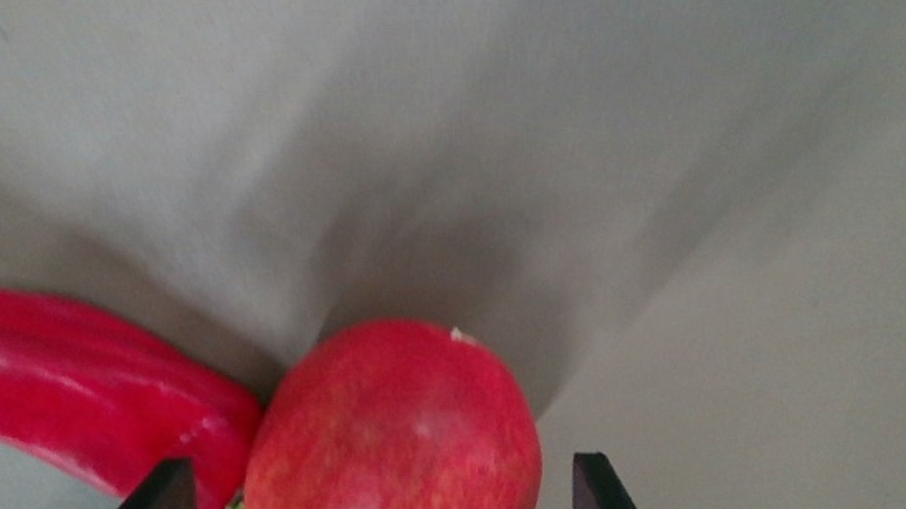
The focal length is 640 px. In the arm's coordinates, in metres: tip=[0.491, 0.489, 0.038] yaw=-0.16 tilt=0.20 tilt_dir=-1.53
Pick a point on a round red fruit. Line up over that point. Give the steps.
Round red fruit: at (391, 471)
Spot straight below the gripper: (385, 466)
Error right in the picture ~ 0.003 m
Error up in the picture ~ 0.020 m
Picture right, in the arm's axes = (cos(yaw), sin(yaw)) = (cos(-0.16), sin(-0.16)) = (0.987, -0.159)
Picture up, in the arm's axes = (-sin(yaw), cos(yaw)) = (0.159, 0.987)
Move = error right * picture right + error up * picture up = 0.003 * (0.987, -0.159) + 0.020 * (0.159, 0.987) = (0.006, 0.019) m
Target = tip + move = (0.491, 0.489) + (0.006, 0.019) = (0.497, 0.508) m
Distance to move = sqrt(0.006**2 + 0.019**2) = 0.01992 m
Lined up already (within 0.02 m)? 0.01992 < 0.02, so yes
